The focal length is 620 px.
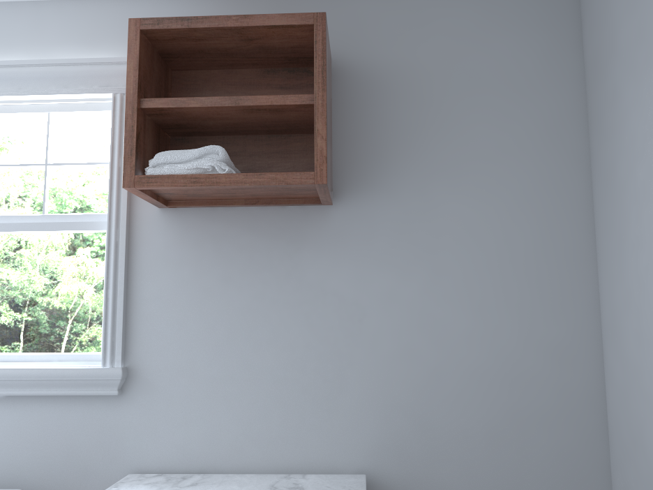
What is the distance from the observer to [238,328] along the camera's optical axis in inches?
88.0

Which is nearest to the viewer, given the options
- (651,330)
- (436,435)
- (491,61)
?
(651,330)

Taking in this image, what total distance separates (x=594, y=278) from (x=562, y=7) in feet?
3.35

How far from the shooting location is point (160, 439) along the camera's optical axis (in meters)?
2.21

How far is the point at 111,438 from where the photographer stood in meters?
2.22

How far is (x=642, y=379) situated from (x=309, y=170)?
4.23ft

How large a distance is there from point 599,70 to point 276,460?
5.79 ft

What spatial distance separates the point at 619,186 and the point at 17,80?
2202 mm

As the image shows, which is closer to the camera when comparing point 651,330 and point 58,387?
point 651,330

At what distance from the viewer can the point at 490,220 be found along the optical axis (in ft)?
7.32

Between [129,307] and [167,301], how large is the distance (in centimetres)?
14

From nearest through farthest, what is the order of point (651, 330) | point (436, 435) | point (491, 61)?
point (651, 330)
point (436, 435)
point (491, 61)

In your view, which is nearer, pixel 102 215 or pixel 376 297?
pixel 376 297

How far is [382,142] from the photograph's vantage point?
7.51 ft

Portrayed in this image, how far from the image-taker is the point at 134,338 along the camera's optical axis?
2255mm

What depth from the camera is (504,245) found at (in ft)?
7.27

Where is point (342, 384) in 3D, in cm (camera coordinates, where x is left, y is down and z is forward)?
(-6, 49, 219)

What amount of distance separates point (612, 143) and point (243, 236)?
1.31 meters

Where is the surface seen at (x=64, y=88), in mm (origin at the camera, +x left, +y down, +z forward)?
(992, -594, 2348)

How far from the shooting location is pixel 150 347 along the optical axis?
2.25 meters

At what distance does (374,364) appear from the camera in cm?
219

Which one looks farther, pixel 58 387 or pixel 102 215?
pixel 102 215

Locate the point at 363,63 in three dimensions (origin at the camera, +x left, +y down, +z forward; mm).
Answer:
(-141, -685, 2329)
